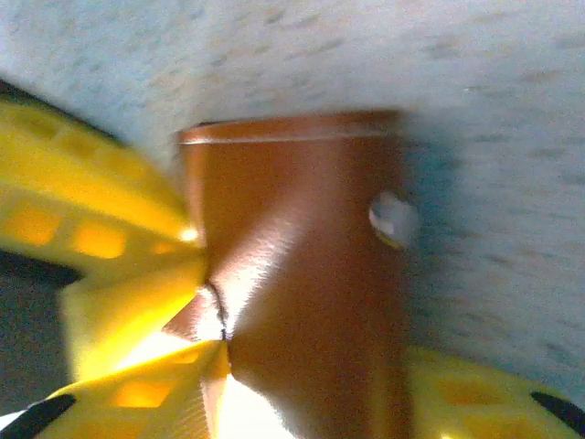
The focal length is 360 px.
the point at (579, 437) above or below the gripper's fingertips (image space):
below
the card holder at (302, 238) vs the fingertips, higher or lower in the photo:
higher
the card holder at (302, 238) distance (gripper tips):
34 millimeters
